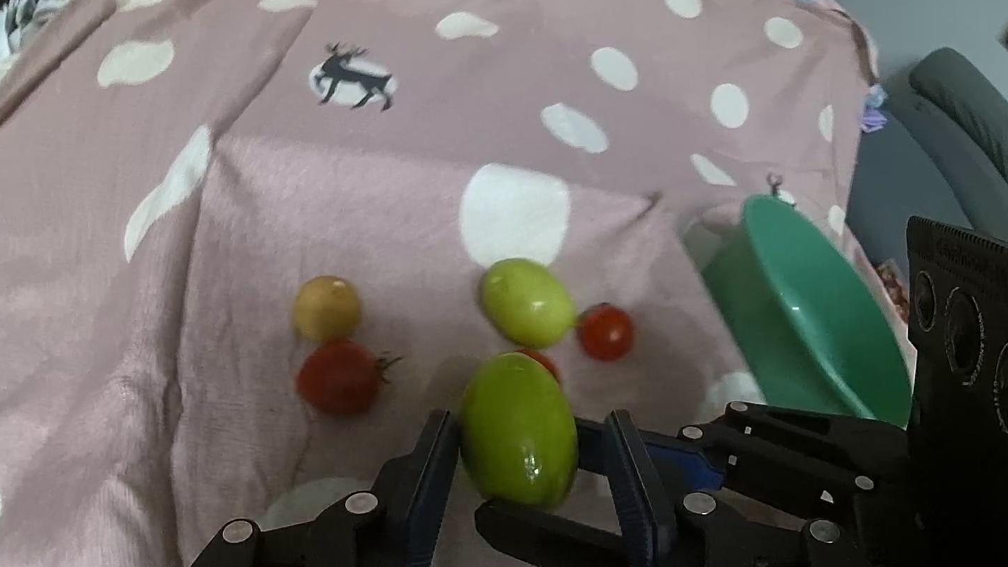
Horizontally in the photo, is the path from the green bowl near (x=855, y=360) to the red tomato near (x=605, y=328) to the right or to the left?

Left.

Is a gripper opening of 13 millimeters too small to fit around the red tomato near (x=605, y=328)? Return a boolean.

True

